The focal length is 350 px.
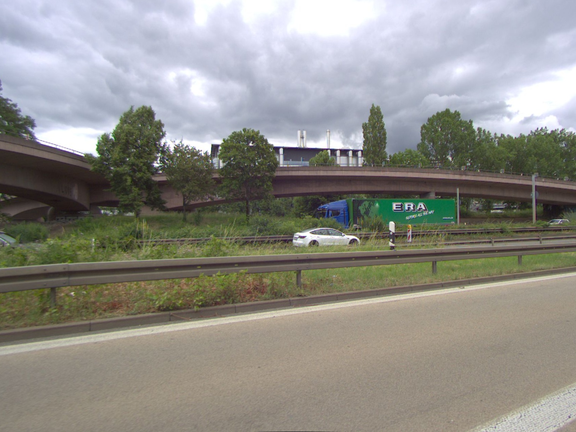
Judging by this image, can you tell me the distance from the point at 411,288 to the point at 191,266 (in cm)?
449

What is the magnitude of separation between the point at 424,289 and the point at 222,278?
14.0 feet

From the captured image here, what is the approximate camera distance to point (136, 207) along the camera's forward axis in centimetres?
3836

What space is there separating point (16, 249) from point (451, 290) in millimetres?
9531

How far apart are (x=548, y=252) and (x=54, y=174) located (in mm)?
47729

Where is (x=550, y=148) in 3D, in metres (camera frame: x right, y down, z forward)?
(54.86, -13.57, 72.44)

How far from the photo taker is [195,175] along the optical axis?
1630 inches

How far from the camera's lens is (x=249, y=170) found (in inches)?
1889

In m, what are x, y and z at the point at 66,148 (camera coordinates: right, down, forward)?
(-22.78, -6.64, 37.29)

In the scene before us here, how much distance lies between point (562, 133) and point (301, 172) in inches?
2595

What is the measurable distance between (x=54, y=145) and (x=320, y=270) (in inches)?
1420

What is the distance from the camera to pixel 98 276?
521 cm

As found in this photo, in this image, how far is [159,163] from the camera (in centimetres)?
4259

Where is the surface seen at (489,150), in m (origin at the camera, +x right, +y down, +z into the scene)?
(38.79, -12.15, 67.03)

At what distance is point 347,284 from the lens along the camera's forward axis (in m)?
7.12

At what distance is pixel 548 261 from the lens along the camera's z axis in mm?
11104

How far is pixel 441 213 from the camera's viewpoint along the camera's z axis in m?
39.0

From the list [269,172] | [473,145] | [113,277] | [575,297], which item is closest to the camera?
[113,277]

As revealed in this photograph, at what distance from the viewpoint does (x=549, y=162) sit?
237 ft

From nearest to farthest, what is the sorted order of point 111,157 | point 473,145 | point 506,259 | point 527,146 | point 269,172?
point 506,259, point 111,157, point 269,172, point 473,145, point 527,146

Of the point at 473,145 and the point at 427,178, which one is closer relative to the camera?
the point at 427,178

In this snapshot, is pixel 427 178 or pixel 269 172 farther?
pixel 427 178

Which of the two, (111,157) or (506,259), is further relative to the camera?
(111,157)
